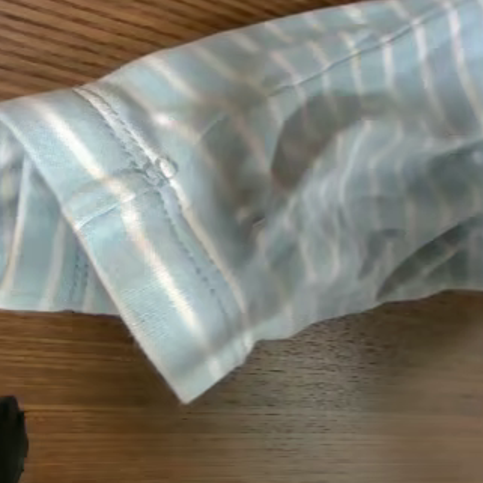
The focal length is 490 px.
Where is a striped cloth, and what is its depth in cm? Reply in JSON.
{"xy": [343, 158], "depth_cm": 13.6}
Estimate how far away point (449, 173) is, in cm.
15.2
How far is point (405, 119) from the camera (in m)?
0.138
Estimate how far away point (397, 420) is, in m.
0.216
